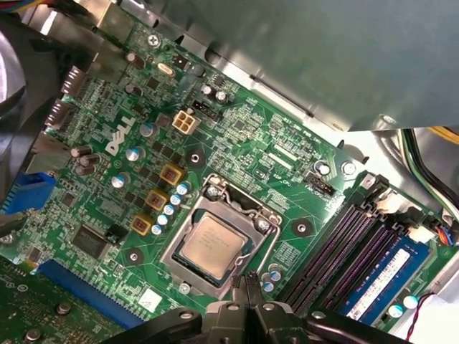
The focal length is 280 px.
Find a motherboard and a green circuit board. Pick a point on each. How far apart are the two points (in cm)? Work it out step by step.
Motherboard: at (191, 185), depth ≈ 17.0 cm
Green circuit board: at (252, 145), depth ≈ 16.5 cm
Difference in the image plane ≈ 4.3 cm
Depth difference = 17.0 − 16.5 = 0.5 cm
Straight-line distance = √(difference in the image plane² + depth difference²) = √(4.3² + 0.5²) = 4.3 cm
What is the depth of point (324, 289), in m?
0.168
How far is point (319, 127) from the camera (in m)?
0.167
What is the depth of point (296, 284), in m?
0.167
